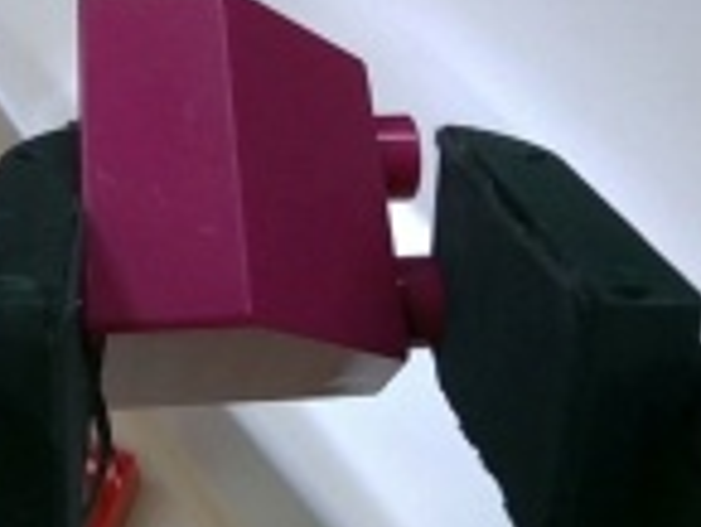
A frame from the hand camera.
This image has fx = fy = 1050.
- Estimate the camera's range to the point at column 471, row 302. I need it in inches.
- 3.7 in
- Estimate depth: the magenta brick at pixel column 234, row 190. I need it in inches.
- 3.5 in
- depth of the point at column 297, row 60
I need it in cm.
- 10.2 cm
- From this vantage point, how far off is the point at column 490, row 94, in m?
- 0.376 m
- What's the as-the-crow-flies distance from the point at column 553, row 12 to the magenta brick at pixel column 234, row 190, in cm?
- 27.2 cm
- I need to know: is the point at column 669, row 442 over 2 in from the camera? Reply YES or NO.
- YES
